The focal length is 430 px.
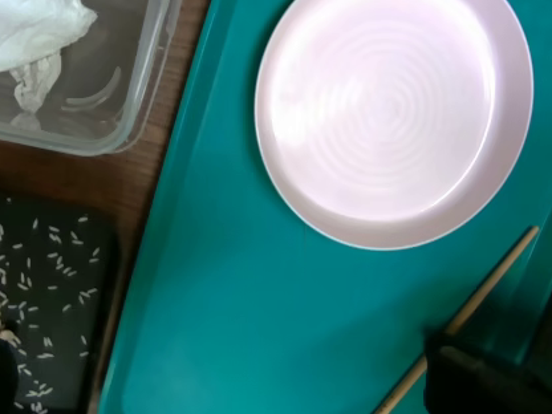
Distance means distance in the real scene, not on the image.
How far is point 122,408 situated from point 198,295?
0.10 m

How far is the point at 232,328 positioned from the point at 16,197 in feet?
0.56

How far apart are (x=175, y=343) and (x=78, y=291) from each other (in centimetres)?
7.7

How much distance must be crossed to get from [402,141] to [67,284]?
0.813 feet

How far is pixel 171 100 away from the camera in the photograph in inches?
10.63

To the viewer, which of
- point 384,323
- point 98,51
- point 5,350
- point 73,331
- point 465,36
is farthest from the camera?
point 384,323

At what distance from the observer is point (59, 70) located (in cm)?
23.4

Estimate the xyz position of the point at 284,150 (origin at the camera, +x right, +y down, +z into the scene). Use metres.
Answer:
(0.005, -0.037, 0.286)

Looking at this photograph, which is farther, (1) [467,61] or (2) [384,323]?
(2) [384,323]

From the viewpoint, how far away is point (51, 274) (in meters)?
0.27

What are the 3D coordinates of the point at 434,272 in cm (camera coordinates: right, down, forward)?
(11.7, 4.9, 33.8)

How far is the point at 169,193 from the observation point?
277mm

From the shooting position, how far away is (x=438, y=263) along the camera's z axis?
0.34 meters

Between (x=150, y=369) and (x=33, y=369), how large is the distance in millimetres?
81

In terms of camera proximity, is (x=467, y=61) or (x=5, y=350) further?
(x=467, y=61)

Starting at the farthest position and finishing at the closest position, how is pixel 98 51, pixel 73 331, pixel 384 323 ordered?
pixel 384 323 > pixel 73 331 > pixel 98 51

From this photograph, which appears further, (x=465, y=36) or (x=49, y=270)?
(x=465, y=36)

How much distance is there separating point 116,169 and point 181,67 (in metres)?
0.08

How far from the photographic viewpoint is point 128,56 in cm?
25.4

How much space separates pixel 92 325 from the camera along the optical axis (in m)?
0.28

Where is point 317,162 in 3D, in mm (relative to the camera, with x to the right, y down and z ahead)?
(27, -30, 295)

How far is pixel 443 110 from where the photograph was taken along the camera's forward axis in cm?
31.1

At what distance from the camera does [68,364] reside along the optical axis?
28.4 cm
